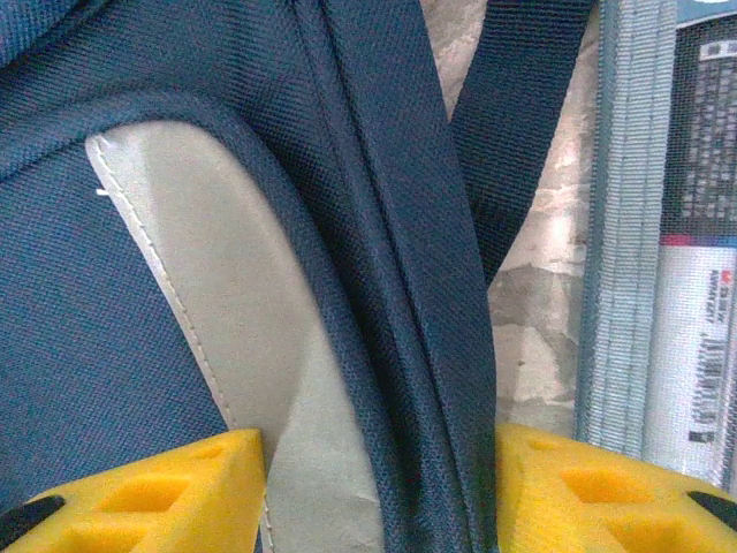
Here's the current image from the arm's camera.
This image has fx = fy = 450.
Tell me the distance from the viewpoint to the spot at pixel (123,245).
10.0 cm
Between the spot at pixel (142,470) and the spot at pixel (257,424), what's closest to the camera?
the spot at pixel (142,470)
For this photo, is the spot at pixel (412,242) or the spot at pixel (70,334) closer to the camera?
the spot at pixel (412,242)
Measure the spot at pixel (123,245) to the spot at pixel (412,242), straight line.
6.6 cm
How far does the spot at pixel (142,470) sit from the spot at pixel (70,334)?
5.6 cm
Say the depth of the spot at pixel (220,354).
9.2 cm
